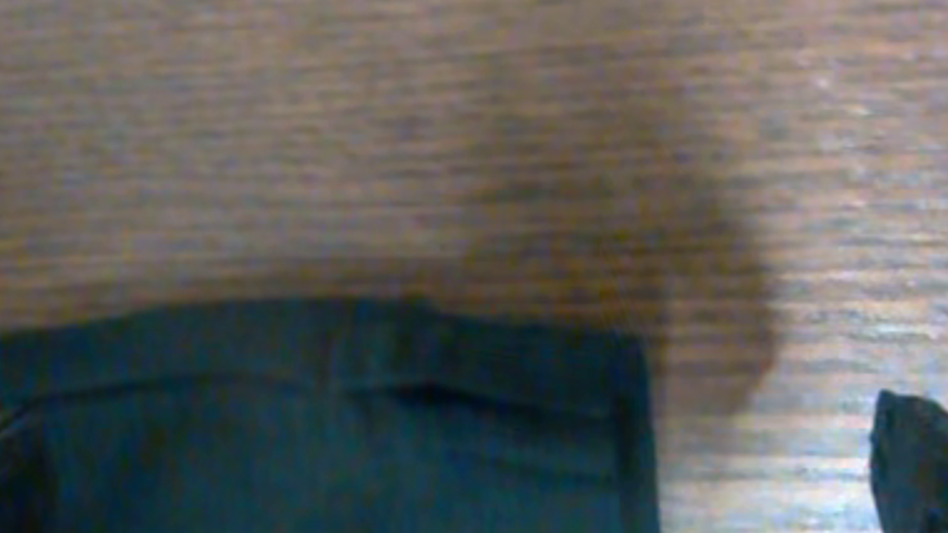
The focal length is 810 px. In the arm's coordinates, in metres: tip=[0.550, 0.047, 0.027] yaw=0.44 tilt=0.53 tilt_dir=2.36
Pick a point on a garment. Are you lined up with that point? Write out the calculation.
Garment: at (317, 449)
Spot straight below the gripper: (473, 395)
Gap right in the picture ~ -0.026 m
Gap up in the picture ~ -0.010 m
Picture right, in the arm's axes = (cos(yaw), sin(yaw)) = (cos(0.44), sin(0.44)) = (0.905, 0.426)
Picture up, in the arm's axes = (-sin(yaw), cos(yaw)) = (-0.426, 0.905)
Move = gap right * picture right + gap up * picture up = -0.026 * (0.905, 0.426) + (-0.010) * (-0.426, 0.905) = (-0.019, -0.020) m
Target = tip + move = (0.550, 0.047) + (-0.019, -0.020) = (0.531, 0.027) m
Distance to move = sqrt((-0.019)**2 + (-0.020)**2) = 0.028 m
Lined up (within 0.02 m)? 0.028 >= 0.02, so no
